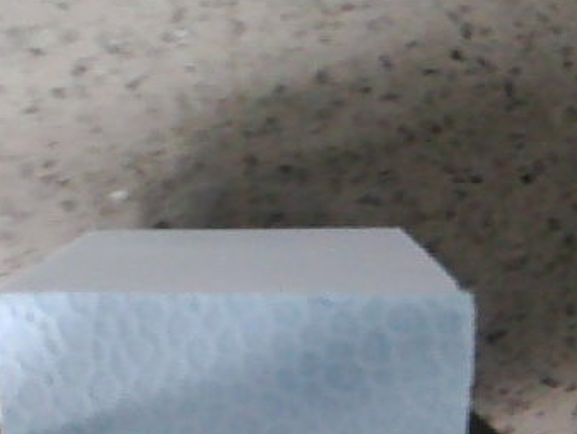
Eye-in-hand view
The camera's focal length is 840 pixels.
the spot at pixel (x=398, y=4) → the spot at pixel (x=289, y=149) length (cm): 3.5
further back: the spot at pixel (x=98, y=318) or the spot at pixel (x=398, y=4): spot at pixel (x=398, y=4)
the spot at pixel (x=477, y=327) distance from viewpoint (cm): 17.6
distance from the spot at pixel (x=227, y=57) to the spot at pixel (x=477, y=327) (cm): 7.5
